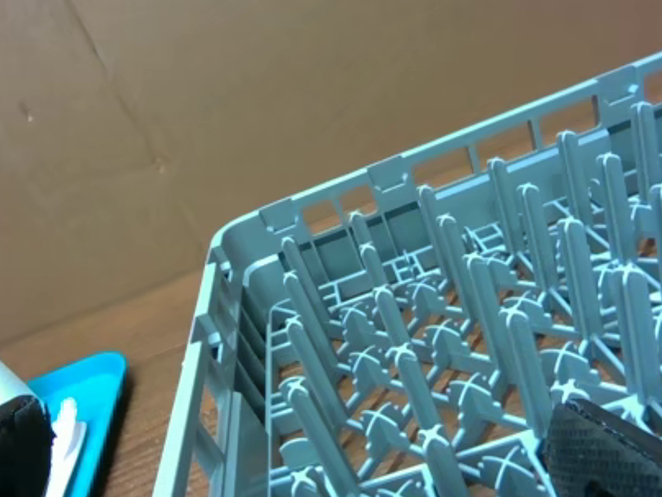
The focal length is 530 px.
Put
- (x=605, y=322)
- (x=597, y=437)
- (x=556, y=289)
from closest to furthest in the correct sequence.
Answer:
(x=597, y=437) → (x=605, y=322) → (x=556, y=289)

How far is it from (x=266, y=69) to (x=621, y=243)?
1.219 feet

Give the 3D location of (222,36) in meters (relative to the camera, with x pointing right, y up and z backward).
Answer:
(-0.112, 0.217, -0.531)

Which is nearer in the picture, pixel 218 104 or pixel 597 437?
pixel 597 437

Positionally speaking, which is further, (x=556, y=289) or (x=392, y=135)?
(x=392, y=135)

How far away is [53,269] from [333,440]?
1.693ft

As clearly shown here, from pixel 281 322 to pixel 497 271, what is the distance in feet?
0.579

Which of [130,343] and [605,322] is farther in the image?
[130,343]

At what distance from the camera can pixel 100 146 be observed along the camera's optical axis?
0.568 m

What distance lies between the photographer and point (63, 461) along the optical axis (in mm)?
390

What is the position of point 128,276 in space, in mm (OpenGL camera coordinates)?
(-250, -34, -644)

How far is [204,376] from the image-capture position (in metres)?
0.279

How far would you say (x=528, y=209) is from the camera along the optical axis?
14.13 inches

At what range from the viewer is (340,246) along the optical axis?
0.460m

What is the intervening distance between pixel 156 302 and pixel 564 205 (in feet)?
1.437

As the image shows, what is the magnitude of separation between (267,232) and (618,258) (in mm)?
258

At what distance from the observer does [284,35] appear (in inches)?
21.20

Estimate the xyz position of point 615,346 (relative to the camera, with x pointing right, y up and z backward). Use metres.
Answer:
(0.166, -0.057, -0.322)

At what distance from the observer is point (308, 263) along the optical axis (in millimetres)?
460

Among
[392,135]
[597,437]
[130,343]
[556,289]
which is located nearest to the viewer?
[597,437]

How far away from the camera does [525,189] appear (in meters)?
0.356

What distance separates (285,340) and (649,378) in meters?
0.247

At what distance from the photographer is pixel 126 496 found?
35.9cm
